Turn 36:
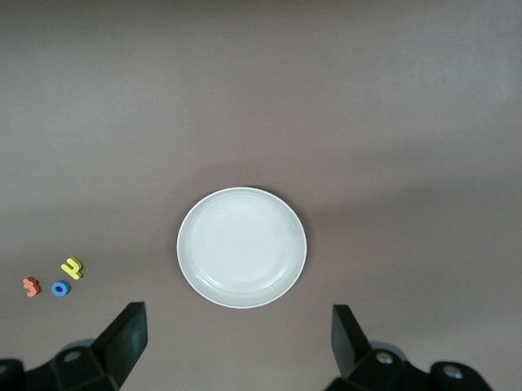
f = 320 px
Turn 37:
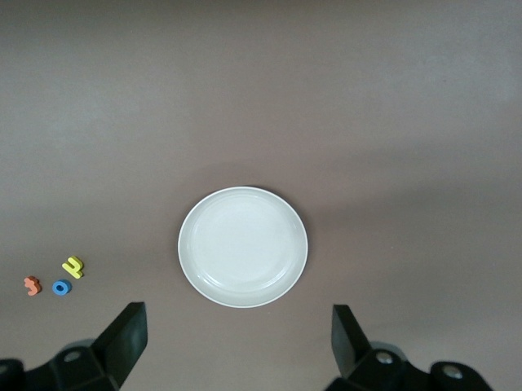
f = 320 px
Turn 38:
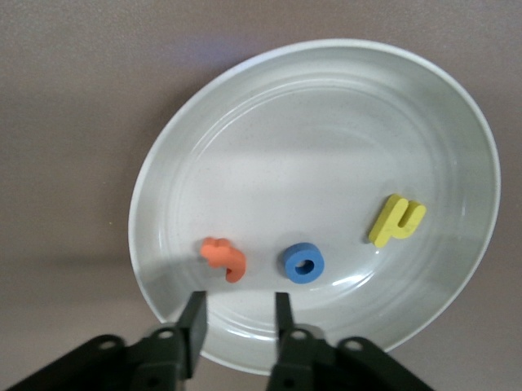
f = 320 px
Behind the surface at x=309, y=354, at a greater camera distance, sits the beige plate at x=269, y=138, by six centimetres.
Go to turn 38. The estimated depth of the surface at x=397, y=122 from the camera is seventeen centimetres.
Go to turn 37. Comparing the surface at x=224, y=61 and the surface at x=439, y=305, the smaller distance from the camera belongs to the surface at x=224, y=61.
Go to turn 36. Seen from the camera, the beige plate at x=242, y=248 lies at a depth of fifty centimetres.
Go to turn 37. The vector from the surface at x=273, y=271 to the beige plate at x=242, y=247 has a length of six centimetres.
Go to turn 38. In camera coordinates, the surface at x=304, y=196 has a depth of eighteen centimetres.
